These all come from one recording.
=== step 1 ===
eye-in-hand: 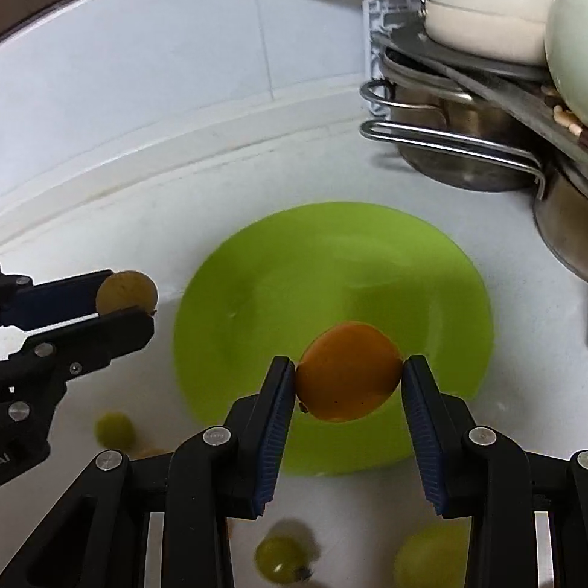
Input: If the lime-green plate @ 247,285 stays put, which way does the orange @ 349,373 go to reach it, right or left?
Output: left
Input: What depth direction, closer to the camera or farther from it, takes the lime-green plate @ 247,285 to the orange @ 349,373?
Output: closer
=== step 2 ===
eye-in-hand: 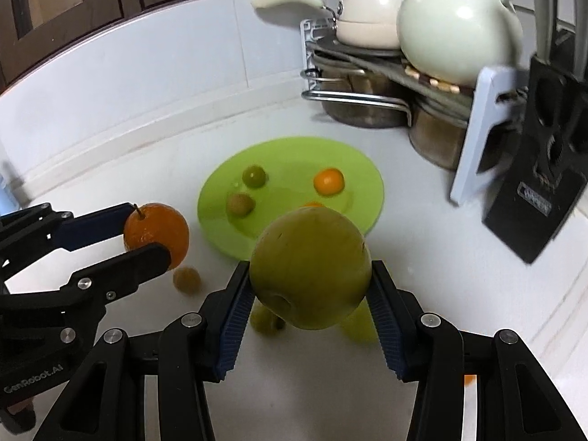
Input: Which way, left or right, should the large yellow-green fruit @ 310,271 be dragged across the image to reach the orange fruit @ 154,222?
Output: left
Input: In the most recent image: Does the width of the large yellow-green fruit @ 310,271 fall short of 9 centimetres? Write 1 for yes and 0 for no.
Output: 1
